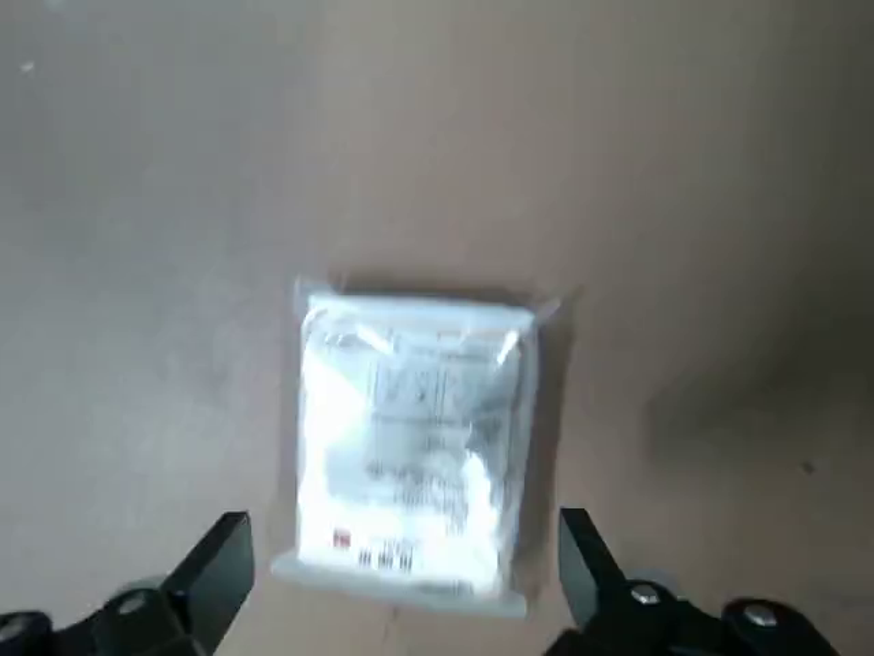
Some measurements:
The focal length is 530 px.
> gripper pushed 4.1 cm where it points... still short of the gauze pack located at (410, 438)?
No.
